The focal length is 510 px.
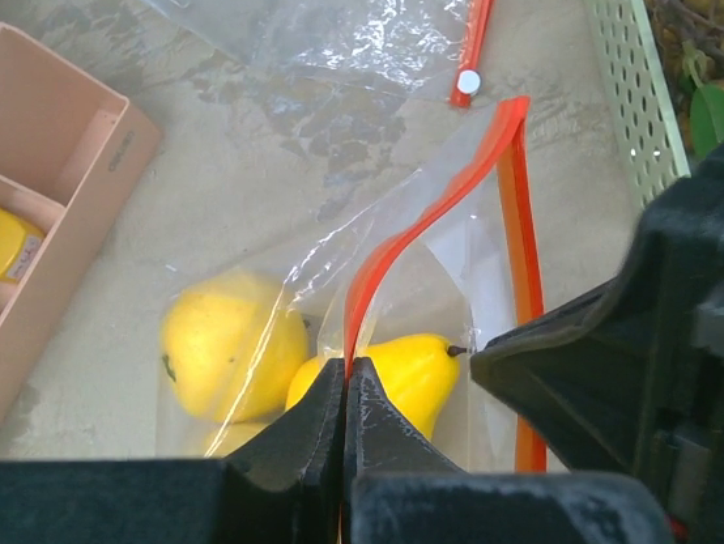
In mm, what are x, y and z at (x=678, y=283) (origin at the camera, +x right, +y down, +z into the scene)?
(63, 2, 98)

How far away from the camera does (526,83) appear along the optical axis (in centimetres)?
34.1

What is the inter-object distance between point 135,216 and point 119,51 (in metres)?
0.142

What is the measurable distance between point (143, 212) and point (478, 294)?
0.241 metres

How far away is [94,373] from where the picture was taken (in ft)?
1.120

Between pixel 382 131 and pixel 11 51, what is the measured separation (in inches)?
9.16

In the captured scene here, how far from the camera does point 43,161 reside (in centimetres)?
36.0

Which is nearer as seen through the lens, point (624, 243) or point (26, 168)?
point (624, 243)

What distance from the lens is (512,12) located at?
0.356m

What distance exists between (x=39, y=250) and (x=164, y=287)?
7.6 centimetres

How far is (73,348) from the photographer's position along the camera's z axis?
0.348m

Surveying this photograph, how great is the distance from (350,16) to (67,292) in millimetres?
280

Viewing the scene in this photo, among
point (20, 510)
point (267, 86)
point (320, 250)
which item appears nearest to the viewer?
point (20, 510)

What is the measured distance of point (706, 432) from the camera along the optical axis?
11.0cm

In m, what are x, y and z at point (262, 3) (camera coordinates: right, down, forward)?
(-0.076, -0.204, 0.391)

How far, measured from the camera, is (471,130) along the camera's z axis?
0.337 metres

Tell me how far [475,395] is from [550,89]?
0.208m

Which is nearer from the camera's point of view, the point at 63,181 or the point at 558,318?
the point at 558,318

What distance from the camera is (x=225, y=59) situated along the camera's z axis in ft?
1.268

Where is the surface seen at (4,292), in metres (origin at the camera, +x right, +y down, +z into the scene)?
(-0.231, 0.013, 0.332)

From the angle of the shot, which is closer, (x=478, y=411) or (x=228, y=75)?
(x=478, y=411)

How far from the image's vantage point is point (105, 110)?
14.78 inches

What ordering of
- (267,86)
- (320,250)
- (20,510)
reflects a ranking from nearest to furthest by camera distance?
(20,510) < (320,250) < (267,86)
